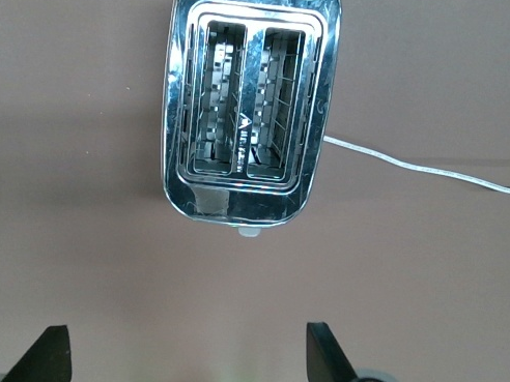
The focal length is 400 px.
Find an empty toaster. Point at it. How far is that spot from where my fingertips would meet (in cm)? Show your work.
Where the fingertips would meet: at (188, 330), depth ~ 16.4 cm
Empty toaster: at (250, 89), depth ~ 37.4 cm
Forward = object depth - fingertip depth = 37.4 - 16.4 = 21.0 cm
Right of the fingertips ~ 4.4 cm
Down from the fingertips ~ -14.9 cm
Total distance = sqrt(forward**2 + right**2 + down**2) = sqrt(21.0**2 + 4.4**2 + (-14.9)**2) = 26.1 cm
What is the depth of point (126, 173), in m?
0.579
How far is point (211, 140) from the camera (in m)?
0.481
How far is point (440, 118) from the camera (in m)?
0.554
